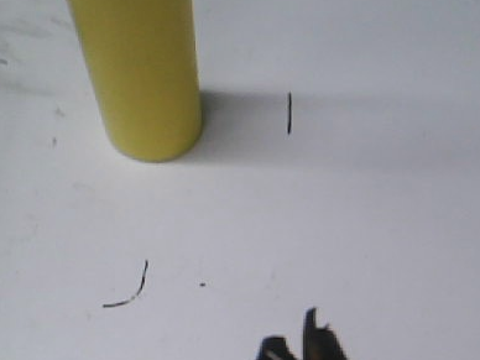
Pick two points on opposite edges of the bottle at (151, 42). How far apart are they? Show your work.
Actual size: about 5.7 cm
Endpoints: (82, 48), (193, 39)
Apparent size = sqrt((193 - 82)^2 + (48 - 39)^2) = 111 px
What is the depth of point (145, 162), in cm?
39.7
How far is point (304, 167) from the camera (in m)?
0.405
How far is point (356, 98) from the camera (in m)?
0.441
